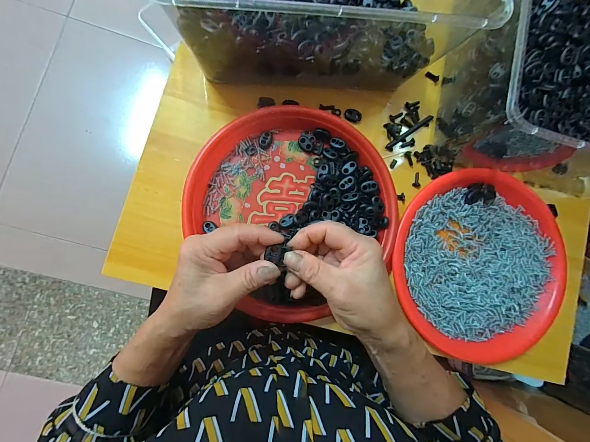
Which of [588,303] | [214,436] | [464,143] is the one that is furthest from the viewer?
[588,303]

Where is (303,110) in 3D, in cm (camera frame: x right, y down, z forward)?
(1.0, -13.1, 33.9)

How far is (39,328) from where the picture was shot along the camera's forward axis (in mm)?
759

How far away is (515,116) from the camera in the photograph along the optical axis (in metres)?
0.23

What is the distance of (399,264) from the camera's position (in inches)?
13.38

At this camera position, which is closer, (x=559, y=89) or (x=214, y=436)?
(x=214, y=436)

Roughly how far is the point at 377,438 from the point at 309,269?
127 millimetres

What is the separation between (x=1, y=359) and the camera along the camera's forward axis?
743mm

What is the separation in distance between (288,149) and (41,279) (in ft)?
2.71

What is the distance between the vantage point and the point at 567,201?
41.6 centimetres

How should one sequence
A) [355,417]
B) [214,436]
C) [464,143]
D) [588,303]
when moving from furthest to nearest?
[588,303]
[464,143]
[355,417]
[214,436]

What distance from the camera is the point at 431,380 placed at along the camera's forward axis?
269 millimetres

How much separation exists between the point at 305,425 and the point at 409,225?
0.24 m

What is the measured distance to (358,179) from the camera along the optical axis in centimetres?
34.0

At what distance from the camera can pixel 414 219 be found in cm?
34.8

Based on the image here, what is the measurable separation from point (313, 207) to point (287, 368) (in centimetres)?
16.9

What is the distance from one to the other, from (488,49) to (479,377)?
811mm

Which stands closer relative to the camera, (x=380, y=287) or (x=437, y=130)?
(x=380, y=287)

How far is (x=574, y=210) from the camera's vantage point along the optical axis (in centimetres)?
41.5

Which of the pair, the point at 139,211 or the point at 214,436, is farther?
the point at 139,211

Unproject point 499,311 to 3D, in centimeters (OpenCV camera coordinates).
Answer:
(24.8, 11.0, 34.8)

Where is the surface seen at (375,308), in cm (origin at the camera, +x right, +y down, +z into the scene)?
(6.3, 6.8, 22.4)

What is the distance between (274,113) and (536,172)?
0.36m
